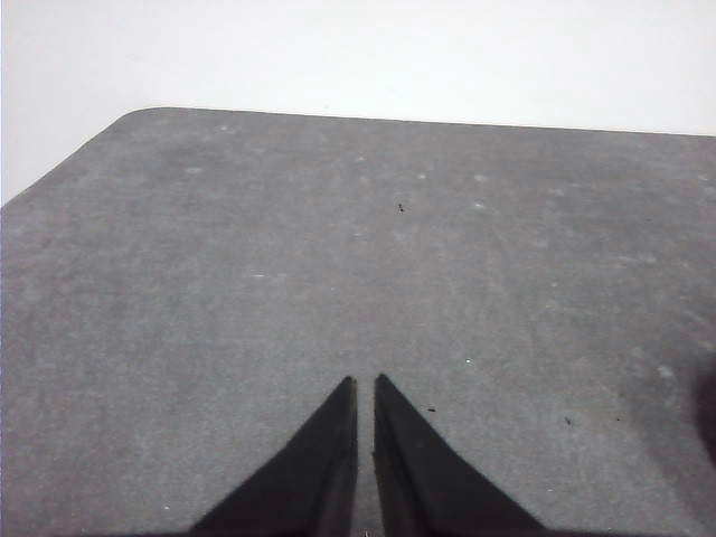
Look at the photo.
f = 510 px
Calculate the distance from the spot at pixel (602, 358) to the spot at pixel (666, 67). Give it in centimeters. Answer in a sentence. I get 56.1 cm.
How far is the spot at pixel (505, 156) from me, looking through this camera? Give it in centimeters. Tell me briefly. 62.1 cm or so.
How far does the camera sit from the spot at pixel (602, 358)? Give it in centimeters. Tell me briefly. Depth: 31.8 cm.
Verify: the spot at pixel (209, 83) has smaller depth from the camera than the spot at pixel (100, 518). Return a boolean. False
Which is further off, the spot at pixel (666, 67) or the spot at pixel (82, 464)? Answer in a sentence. The spot at pixel (666, 67) is more distant.
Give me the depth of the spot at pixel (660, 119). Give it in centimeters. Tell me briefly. 73.3 cm or so.
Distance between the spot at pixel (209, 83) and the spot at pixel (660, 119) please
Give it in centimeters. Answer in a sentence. They're about 63.4 cm apart.
